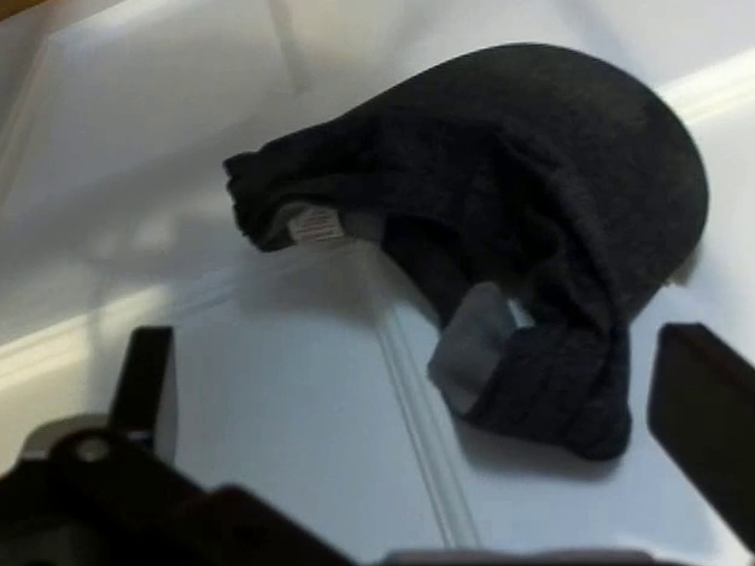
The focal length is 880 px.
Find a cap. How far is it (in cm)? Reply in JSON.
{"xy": [544, 169], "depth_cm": 32.1}
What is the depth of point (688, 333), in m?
0.149
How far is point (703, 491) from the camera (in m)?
0.142
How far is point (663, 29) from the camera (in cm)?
49.5
